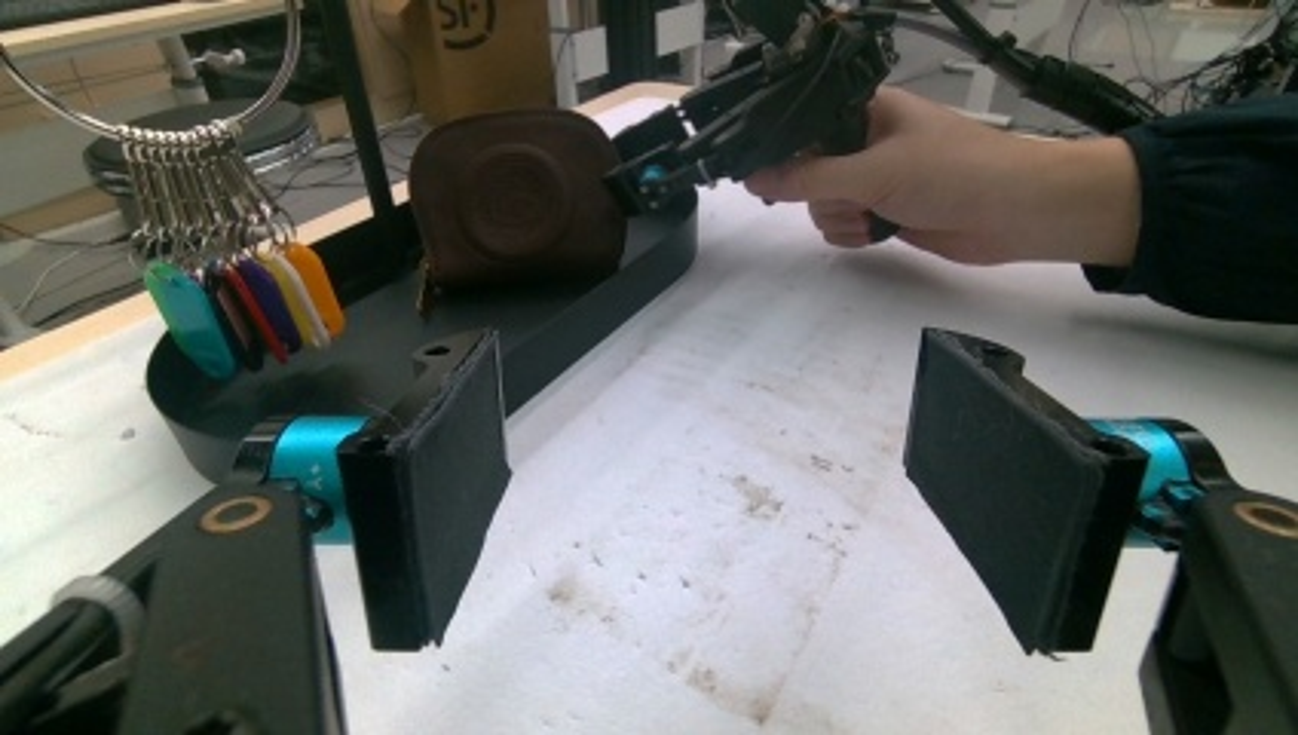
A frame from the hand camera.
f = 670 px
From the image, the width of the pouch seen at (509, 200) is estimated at 9.6 centimetres.
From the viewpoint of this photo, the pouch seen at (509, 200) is 32.3 centimetres away.
